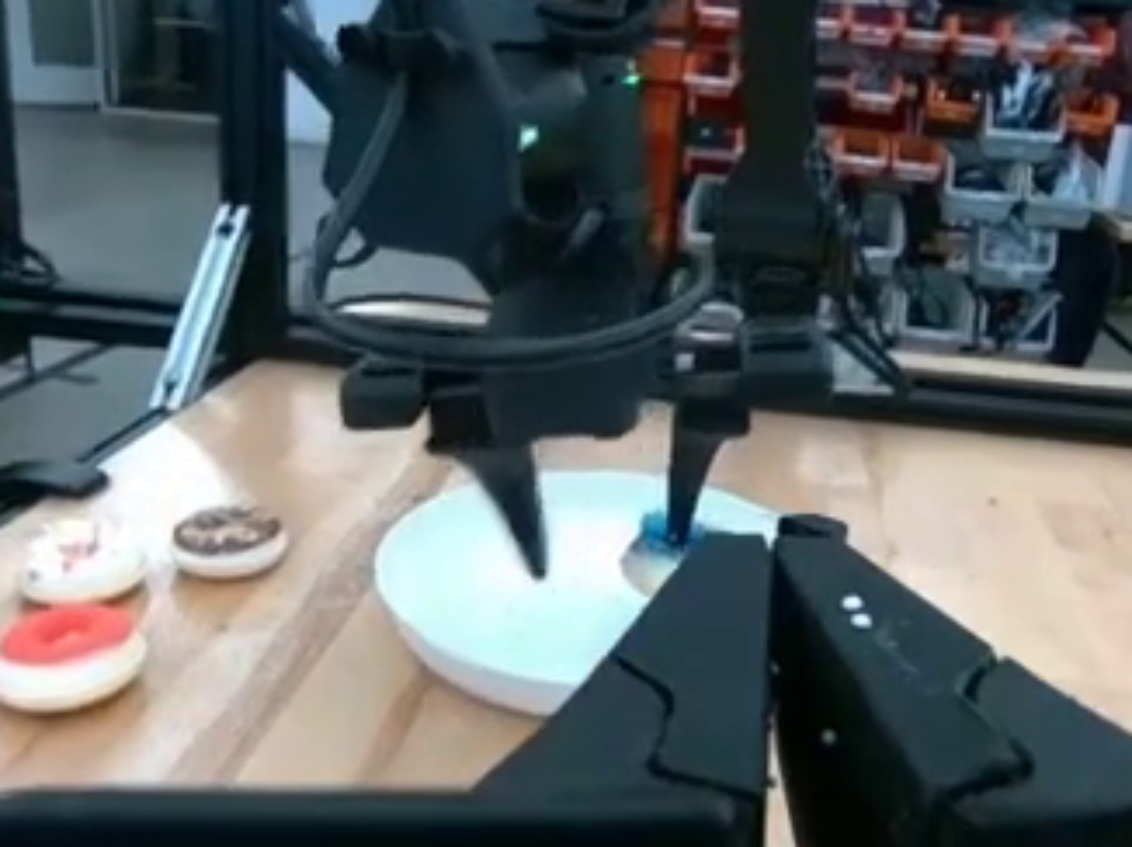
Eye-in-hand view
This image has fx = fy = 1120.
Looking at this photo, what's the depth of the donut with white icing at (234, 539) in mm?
488 mm.
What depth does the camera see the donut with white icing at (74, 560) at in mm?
461 mm.
